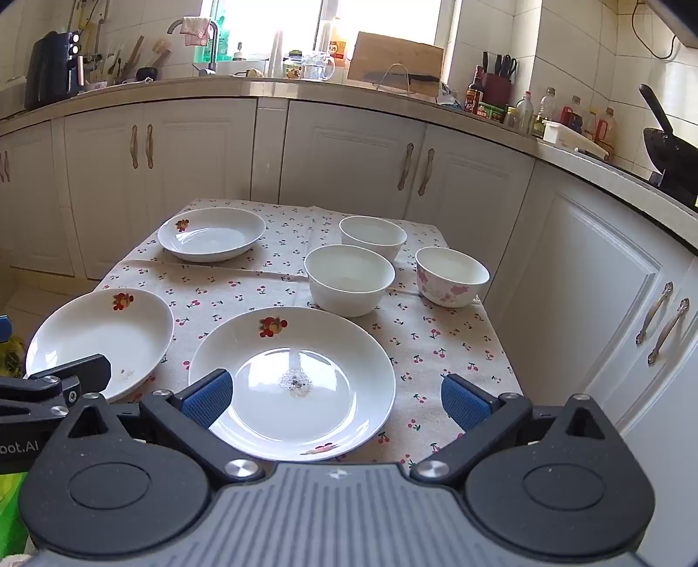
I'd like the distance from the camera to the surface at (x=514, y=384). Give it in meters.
Approximately 0.330 m.
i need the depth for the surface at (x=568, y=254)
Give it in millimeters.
Its depth is about 682 mm.
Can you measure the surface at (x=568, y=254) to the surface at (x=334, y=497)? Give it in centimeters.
About 88.3 cm, straight-line.
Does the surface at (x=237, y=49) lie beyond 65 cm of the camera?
Yes
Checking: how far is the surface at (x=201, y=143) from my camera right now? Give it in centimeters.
Roughly 80.9 cm.
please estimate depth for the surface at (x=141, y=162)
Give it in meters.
About 0.823 m from the camera.
